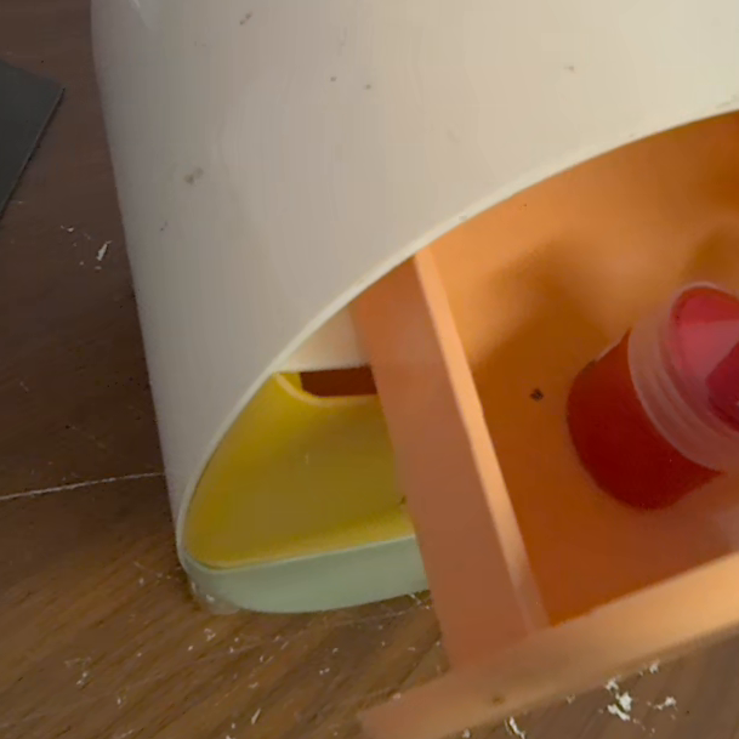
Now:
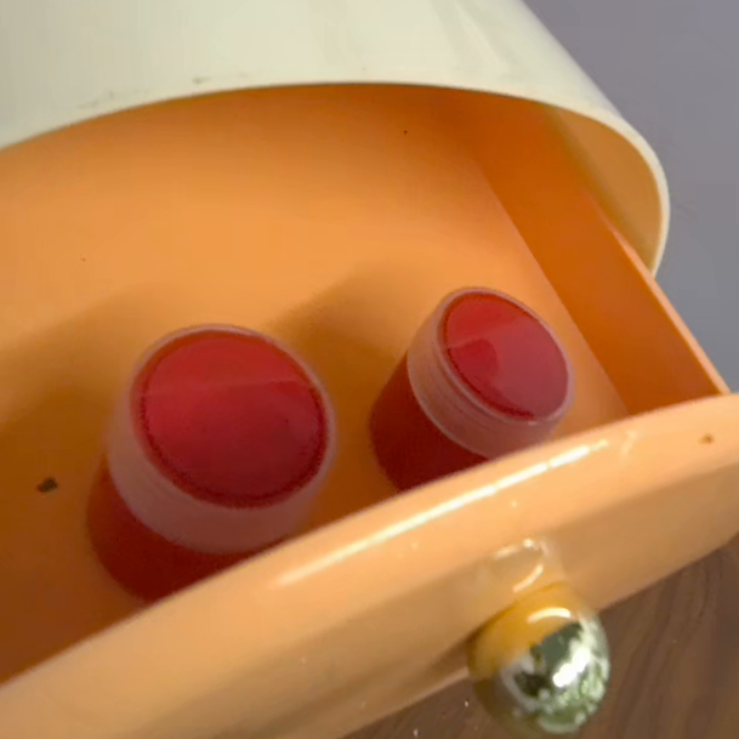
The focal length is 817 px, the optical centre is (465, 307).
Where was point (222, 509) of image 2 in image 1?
[721, 441]
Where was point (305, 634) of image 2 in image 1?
out of view
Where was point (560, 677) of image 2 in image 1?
out of view
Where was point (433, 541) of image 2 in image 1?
out of view
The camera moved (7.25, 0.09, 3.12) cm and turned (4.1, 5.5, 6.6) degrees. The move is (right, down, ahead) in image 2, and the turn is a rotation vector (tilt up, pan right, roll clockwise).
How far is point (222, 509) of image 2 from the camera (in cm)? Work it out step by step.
Same point in image 1: (721, 441)
Lens distortion: small, but non-square pixels can throw off triangulation
Estimated depth ≈ 12.3 cm
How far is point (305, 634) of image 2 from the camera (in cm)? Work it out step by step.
Same point in image 1: out of view, so can't triangulate
Estimated depth ≈ 8.9 cm
